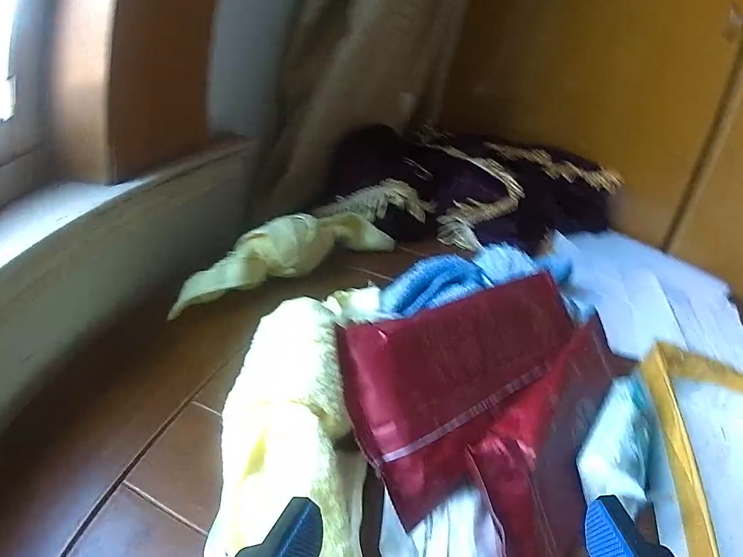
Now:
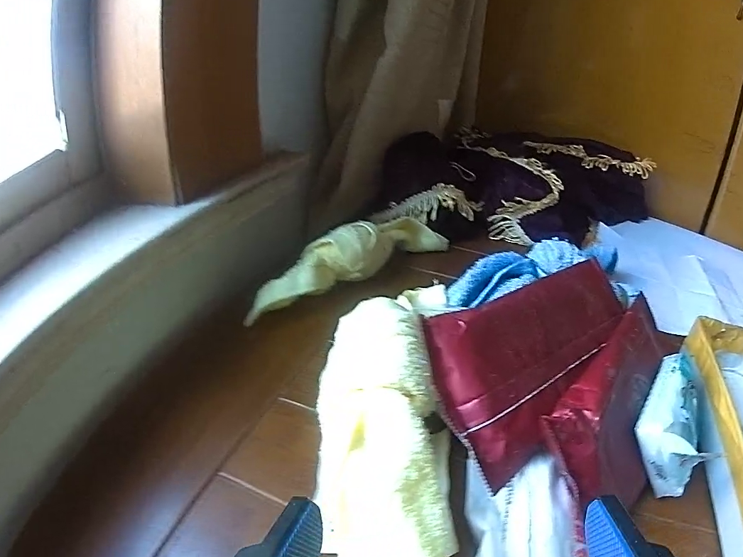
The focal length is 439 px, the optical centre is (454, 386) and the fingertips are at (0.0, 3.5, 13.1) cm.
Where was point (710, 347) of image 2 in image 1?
[666, 372]
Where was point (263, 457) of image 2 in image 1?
[170, 467]
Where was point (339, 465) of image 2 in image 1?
[233, 489]
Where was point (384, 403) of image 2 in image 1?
[290, 420]
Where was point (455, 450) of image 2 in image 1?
[371, 477]
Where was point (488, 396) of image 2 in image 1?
[407, 419]
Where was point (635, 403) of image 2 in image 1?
[578, 432]
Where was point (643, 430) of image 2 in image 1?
[585, 463]
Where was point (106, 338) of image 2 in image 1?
[24, 323]
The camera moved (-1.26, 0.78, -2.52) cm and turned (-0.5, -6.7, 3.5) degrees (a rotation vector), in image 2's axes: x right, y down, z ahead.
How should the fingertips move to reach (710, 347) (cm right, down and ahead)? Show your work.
Match in image 1: (666, 372)
Lens distortion: too large to triangulate
Estimated depth ≈ 27.7 cm
Right of the camera ≈ 18.5 cm
Down from the camera ≈ -2.8 cm
Offset = (right, down, depth) - fingertips = (18.5, -2.8, 27.7) - (0.0, 3.5, 13.1) = (18.5, -6.3, 14.6) cm
Is that point where the fingertips would close? no
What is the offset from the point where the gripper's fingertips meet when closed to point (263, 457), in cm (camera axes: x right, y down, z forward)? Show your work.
Match in image 1: (170, 467)
Lens distortion: too large to triangulate
Estimated depth ≈ 22.3 cm
Right of the camera ≈ -10.5 cm
Down from the camera ≈ 3.9 cm
Offset = (right, down, depth) - fingertips = (-10.5, 3.9, 22.3) - (0.0, 3.5, 13.1) = (-10.5, 0.4, 9.2) cm
Is that point where the fingertips would close? no
